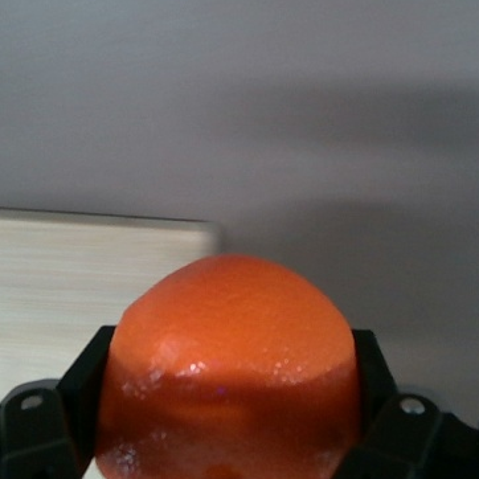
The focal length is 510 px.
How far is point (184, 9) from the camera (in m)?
0.240
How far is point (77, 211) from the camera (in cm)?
26.1
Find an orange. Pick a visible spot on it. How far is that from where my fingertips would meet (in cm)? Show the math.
Where the fingertips would meet: at (236, 367), depth ≈ 16.4 cm
Orange: at (230, 380), depth ≈ 12.0 cm
Ahead = object depth - fingertip depth = 12.0 - 16.4 = -4.4 cm
Right of the fingertips ≈ 0.1 cm
Down from the fingertips ≈ -1.4 cm
Distance = sqrt(ahead^2 + right^2 + down^2) = sqrt((-4.4)^2 + 0.1^2 + (-1.4)^2) = 4.6 cm
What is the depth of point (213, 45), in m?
0.243
